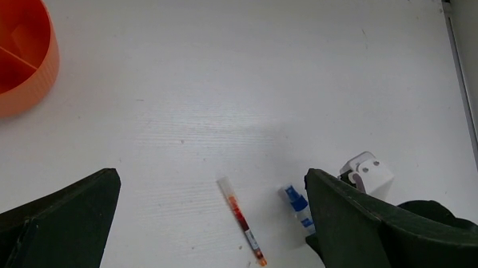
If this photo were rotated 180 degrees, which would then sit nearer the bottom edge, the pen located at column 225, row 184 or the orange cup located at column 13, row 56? The orange cup.
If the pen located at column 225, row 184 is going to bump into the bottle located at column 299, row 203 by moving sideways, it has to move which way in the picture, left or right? Right.
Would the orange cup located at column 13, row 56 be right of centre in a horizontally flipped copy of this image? Yes.
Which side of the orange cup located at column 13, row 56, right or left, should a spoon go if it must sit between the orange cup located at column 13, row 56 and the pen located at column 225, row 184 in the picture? Right.
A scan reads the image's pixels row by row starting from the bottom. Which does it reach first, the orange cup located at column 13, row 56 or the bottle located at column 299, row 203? The bottle.
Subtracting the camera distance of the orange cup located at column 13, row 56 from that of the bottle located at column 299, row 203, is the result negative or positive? Positive.
